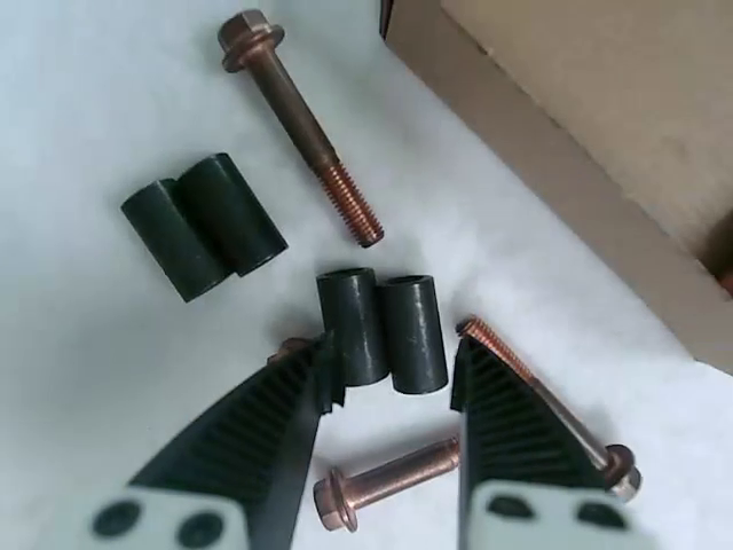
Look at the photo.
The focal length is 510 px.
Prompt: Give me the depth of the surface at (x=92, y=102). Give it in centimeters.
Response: 15.6 cm

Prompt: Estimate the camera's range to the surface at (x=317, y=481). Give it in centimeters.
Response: 16.3 cm

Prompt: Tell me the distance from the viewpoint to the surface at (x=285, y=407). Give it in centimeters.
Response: 10.4 cm

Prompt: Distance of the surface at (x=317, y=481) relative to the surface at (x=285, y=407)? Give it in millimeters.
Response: 70 mm

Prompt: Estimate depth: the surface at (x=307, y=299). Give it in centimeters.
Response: 16.4 cm

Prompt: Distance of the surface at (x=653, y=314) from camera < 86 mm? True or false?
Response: false

